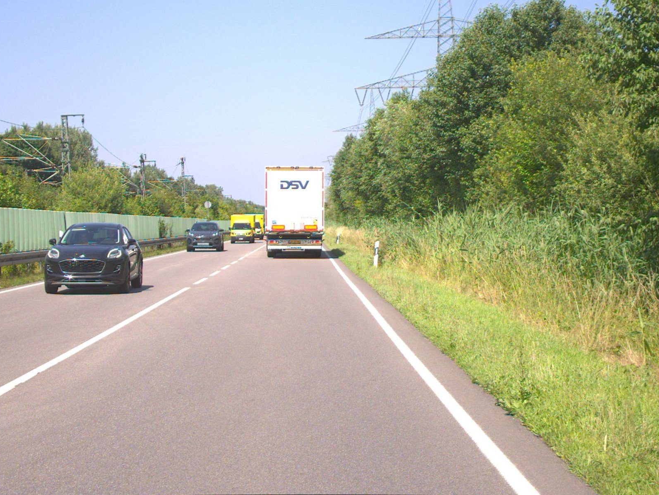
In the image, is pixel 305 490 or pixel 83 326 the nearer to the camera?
pixel 305 490

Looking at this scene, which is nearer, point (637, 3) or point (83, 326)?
point (83, 326)

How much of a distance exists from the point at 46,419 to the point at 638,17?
553 inches

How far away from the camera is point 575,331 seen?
65.6 feet

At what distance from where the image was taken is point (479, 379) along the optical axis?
14.0 meters

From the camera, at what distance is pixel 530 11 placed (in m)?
49.5

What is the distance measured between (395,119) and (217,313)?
51716mm

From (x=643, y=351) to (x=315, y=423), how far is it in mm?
6041

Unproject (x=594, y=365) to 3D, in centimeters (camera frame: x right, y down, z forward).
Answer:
(291, 128, 1555)

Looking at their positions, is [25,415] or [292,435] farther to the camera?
[25,415]

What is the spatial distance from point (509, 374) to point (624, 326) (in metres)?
6.09

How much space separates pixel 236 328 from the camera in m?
20.1

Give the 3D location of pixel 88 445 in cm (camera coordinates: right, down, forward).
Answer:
(-166, 136, 974)

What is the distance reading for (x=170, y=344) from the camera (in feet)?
57.8

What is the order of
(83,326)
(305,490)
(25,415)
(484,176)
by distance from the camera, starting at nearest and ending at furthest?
(305,490) < (25,415) < (83,326) < (484,176)

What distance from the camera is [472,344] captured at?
1662cm

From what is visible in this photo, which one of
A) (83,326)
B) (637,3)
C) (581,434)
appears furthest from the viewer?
(637,3)

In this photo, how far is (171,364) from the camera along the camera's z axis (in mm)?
15266

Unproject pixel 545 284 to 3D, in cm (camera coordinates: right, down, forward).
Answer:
(376, 63, 2457)

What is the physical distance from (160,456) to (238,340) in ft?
30.3

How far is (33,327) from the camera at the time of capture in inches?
804

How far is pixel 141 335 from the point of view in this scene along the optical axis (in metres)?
19.1

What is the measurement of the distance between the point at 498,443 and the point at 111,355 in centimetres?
758
